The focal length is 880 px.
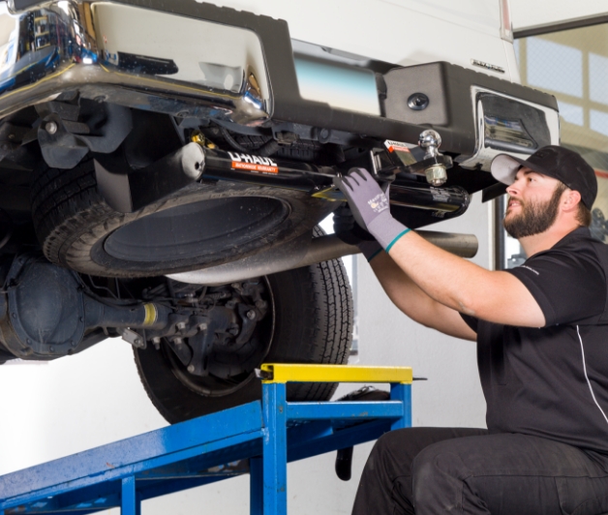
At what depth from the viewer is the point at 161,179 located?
6.17ft

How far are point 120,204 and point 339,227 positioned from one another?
2.33 feet

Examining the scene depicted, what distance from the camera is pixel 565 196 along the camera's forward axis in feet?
7.37

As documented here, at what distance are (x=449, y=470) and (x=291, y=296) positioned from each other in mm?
1241

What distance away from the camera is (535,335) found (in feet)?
7.02

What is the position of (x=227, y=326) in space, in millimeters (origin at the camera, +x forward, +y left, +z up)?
(3121, 274, -247)

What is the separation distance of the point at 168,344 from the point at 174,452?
90 centimetres

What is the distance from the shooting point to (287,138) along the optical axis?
1858 mm

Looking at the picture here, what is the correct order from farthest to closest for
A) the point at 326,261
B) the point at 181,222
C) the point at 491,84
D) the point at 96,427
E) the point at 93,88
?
the point at 96,427, the point at 326,261, the point at 181,222, the point at 491,84, the point at 93,88

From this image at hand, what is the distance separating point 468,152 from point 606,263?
454mm

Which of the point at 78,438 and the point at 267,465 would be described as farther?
the point at 78,438

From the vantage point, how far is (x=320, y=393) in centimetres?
310

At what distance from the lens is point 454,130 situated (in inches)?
78.5

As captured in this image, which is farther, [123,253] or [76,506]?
[76,506]

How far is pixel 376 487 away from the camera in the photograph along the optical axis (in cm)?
230

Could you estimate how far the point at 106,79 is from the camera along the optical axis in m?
1.47

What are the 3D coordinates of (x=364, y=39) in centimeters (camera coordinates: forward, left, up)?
(194, -13, 48)

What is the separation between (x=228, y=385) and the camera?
3.18 m

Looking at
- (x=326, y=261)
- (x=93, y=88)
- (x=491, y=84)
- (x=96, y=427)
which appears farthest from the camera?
(x=96, y=427)

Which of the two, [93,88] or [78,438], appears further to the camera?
[78,438]

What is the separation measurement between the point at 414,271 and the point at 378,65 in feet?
1.57

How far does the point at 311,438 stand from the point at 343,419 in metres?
0.28

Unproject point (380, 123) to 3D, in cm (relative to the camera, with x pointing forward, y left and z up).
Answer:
(190, -17, 29)
